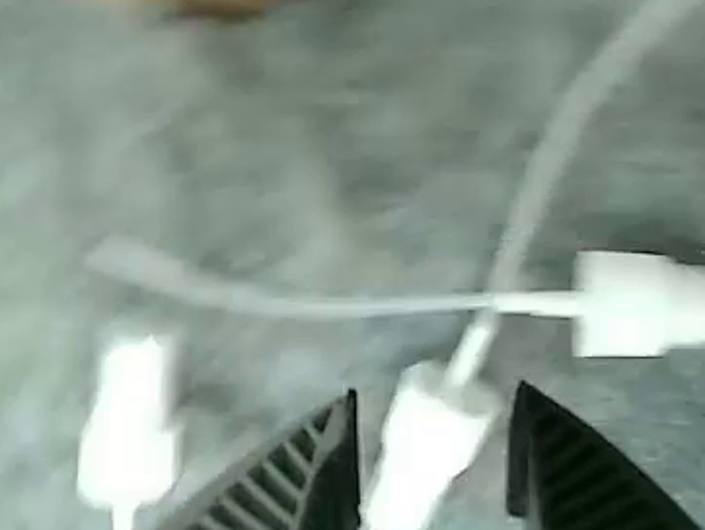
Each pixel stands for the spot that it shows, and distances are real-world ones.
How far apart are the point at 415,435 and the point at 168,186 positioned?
0.085 metres

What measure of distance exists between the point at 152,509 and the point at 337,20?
0.445 feet

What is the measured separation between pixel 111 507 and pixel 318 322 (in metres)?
0.081

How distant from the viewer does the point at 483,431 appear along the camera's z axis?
0.643ft

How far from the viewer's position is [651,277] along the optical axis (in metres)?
0.177

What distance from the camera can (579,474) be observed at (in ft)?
0.352

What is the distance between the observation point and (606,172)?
19.1cm

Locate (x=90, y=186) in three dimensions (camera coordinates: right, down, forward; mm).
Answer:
(-63, -19, 226)

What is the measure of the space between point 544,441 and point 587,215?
0.089 m

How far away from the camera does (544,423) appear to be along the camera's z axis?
120mm

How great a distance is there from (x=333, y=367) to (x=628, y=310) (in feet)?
0.244

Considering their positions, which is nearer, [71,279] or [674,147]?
[674,147]

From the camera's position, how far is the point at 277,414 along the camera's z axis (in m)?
0.223

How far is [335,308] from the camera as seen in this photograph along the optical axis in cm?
21.4

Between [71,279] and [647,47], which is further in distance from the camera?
[71,279]

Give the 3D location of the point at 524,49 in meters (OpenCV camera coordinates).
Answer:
(0.038, -0.047, 0.192)

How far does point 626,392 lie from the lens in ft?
0.649

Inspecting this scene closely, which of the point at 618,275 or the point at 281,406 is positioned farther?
the point at 281,406

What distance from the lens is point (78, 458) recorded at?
0.243 meters

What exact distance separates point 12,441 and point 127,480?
0.034m

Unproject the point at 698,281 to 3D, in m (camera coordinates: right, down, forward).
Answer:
(0.072, 0.003, 0.177)
